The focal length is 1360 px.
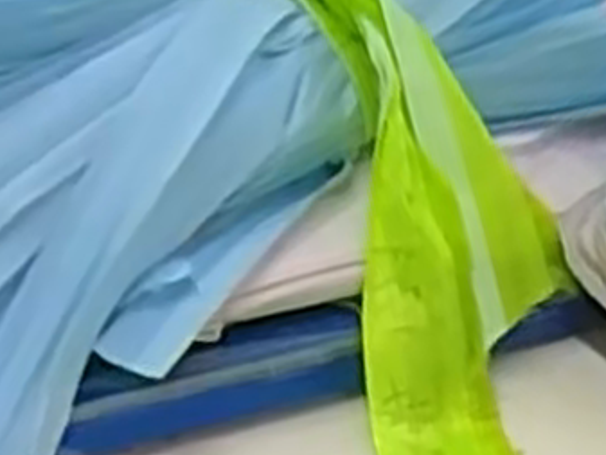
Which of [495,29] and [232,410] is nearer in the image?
[232,410]

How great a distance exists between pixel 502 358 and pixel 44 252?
0.206 metres

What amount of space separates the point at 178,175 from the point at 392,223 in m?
0.089

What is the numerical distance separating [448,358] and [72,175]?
165mm

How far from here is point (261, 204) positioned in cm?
55.9

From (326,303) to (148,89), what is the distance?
0.111 meters

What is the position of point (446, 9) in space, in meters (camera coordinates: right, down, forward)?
(0.063, -0.096, 0.610)

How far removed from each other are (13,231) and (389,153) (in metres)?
0.160

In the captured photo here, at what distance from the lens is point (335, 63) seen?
0.587 m

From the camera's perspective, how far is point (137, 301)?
51.2 centimetres

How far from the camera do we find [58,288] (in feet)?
1.636

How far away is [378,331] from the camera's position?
1.789 feet

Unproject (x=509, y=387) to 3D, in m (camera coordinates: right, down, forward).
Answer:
(0.086, 0.067, 0.571)

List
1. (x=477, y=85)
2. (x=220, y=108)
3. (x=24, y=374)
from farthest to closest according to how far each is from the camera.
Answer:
(x=477, y=85)
(x=220, y=108)
(x=24, y=374)

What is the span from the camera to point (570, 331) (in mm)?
593

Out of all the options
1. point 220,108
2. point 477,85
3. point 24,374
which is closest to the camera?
point 24,374

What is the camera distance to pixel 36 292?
1.623 feet

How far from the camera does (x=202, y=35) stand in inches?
21.86

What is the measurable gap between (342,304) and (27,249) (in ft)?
0.426

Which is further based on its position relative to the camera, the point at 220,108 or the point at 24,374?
the point at 220,108

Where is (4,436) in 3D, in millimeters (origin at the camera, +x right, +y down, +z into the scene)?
(-108, 76, 487)

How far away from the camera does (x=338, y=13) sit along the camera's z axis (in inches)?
22.94
